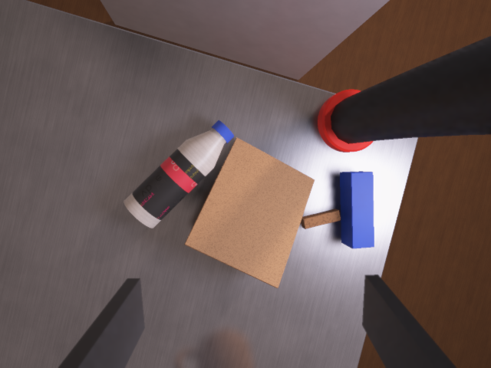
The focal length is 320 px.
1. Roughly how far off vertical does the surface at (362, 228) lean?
90 deg
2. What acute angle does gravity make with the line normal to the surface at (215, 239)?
23 deg
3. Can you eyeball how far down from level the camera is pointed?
82 deg
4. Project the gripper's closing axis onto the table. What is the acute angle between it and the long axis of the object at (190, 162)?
43 deg
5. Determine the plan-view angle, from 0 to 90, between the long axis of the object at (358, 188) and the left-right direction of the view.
88 deg
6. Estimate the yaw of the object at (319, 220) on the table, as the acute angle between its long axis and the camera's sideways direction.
12 deg
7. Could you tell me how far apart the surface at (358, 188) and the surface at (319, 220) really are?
71 mm
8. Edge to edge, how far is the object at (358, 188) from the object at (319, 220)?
6 mm
